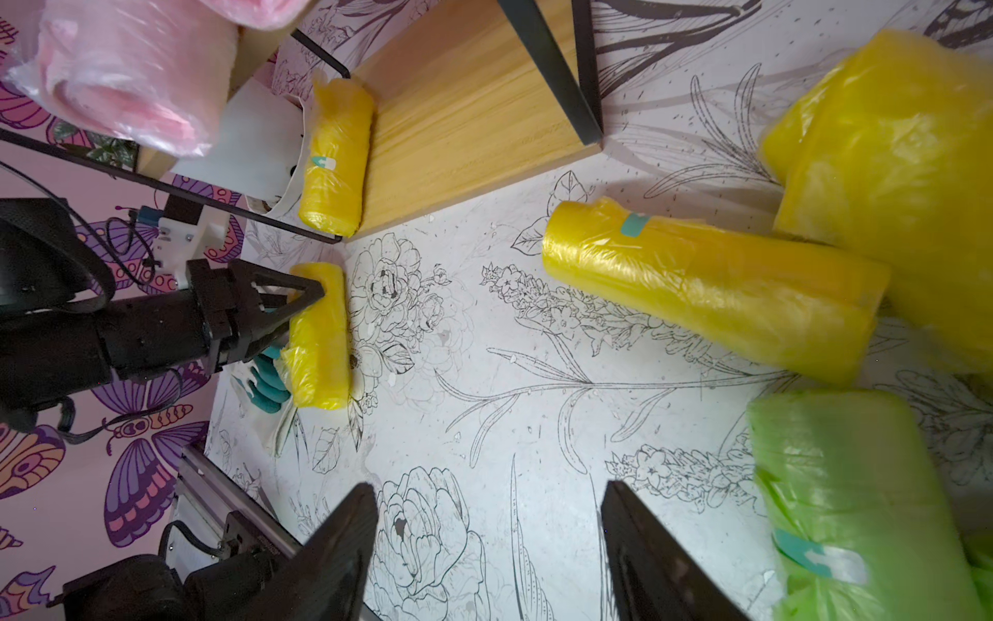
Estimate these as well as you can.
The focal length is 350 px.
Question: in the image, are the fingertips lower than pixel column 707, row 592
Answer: No

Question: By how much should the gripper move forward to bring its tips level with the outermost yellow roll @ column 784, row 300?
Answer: Roughly 6.1 cm

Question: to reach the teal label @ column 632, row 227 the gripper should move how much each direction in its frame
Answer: 7.2 cm to the right, 4.2 cm up, 11.2 cm forward

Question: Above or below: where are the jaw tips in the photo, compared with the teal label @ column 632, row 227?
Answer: Below

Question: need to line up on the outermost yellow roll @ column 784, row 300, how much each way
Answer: 11.5 cm to the right, 2.8 cm up

